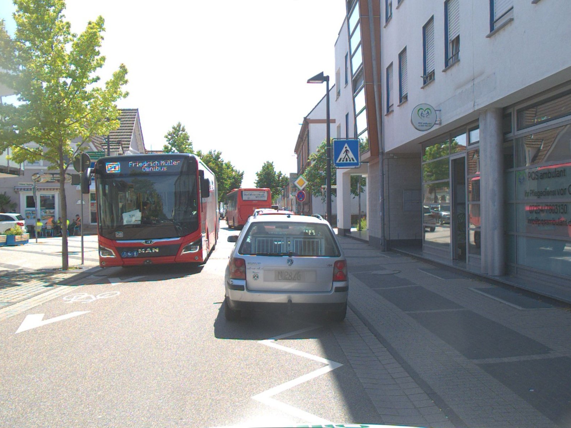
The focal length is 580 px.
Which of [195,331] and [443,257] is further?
[443,257]

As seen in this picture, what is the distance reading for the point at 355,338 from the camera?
7.06 metres

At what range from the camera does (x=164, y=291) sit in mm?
11264

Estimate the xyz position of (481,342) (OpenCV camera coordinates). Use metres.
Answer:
(2.24, 1.40, 6.55)

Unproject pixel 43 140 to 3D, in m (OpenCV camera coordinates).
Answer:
(-6.44, -1.87, 15.39)

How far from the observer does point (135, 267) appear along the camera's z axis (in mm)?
16630

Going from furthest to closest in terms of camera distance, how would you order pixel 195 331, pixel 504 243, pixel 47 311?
1. pixel 504 243
2. pixel 47 311
3. pixel 195 331

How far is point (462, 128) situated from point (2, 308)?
10341 millimetres

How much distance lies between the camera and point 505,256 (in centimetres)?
1079

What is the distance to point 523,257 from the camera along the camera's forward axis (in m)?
10.7

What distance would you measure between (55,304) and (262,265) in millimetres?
4895

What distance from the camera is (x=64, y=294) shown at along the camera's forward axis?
1153 centimetres

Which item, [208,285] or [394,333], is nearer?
[394,333]

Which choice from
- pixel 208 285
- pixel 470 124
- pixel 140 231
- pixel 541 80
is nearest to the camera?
pixel 541 80

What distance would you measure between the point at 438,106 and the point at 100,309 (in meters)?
8.69

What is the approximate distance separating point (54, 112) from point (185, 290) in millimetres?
6596

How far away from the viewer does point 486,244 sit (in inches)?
440

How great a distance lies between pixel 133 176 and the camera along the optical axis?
567 inches

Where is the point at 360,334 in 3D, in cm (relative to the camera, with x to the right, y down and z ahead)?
(96, 147, 736)

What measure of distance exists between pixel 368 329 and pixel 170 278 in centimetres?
694

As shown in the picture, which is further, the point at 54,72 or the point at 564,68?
the point at 54,72

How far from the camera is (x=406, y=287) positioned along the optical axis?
11.1 metres

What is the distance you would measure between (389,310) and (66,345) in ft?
15.1
